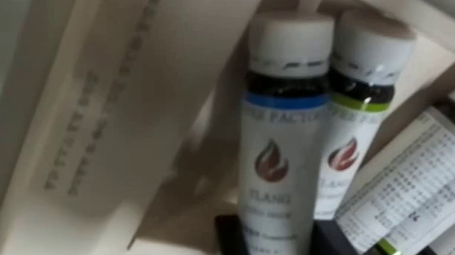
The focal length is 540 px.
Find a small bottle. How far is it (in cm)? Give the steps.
Position in the image: (435, 147)
Edge pixels: (402, 131), (446, 183)
Apparent size = √((446 - 402)² + (183 - 131)²) = 68 px
Actual size ≈ 2.4 cm
Distance from the camera = focal length × actual size / apparent size = 540 × 2.4 / 68 = 19.1 cm
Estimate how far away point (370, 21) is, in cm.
14.6
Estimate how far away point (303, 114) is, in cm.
14.0
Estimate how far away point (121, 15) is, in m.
0.116
